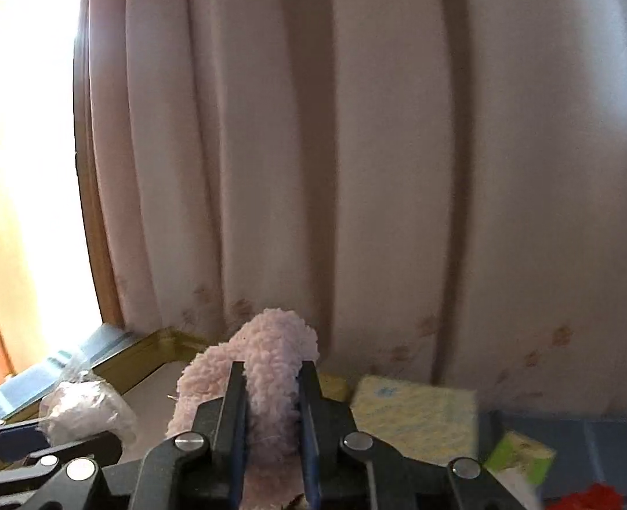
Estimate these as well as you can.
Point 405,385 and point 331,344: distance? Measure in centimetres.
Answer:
roughly 9.5 cm
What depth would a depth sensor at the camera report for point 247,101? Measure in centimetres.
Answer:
roughly 23.9 cm
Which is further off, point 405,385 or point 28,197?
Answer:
point 28,197
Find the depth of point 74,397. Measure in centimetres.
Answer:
roughly 12.9 cm
